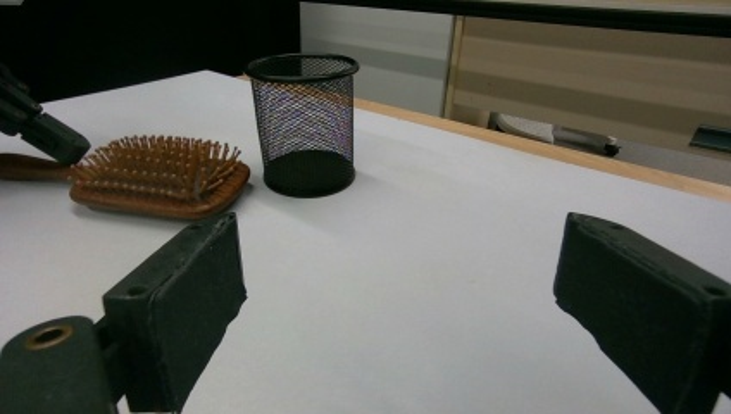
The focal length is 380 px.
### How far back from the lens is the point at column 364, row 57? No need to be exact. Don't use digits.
One hundred sixty-one centimetres.

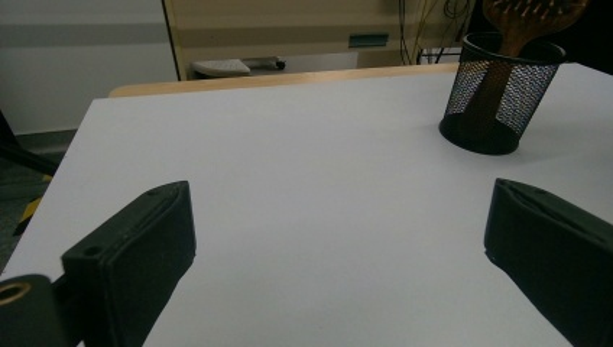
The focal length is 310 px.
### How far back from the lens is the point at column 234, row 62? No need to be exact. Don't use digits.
One hundred ninety-one centimetres.

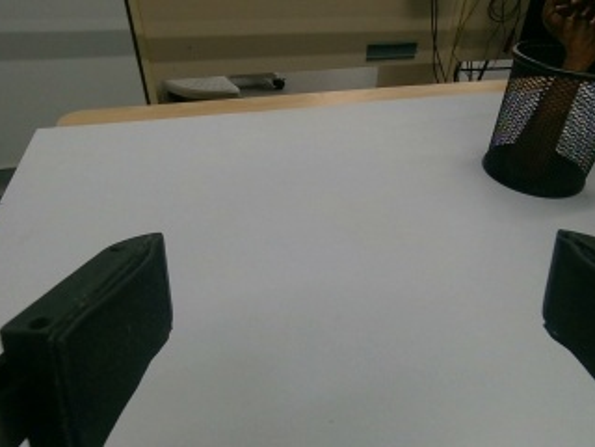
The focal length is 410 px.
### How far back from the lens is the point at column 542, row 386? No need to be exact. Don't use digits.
Eighteen centimetres.

